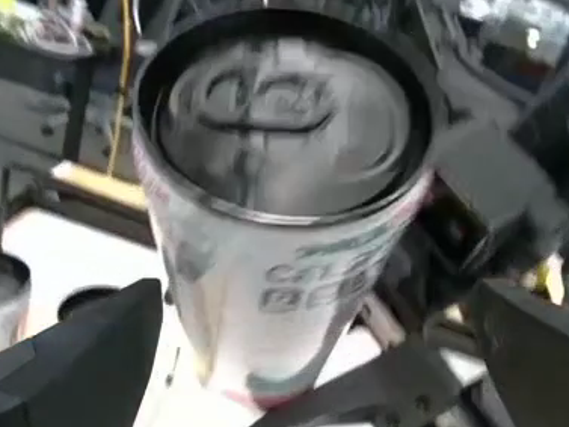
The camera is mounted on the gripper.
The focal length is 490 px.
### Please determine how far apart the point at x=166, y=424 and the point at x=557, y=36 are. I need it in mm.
3524 mm.

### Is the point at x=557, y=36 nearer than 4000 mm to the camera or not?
Yes.

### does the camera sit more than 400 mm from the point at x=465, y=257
No.

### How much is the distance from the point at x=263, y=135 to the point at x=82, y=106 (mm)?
2338 mm.

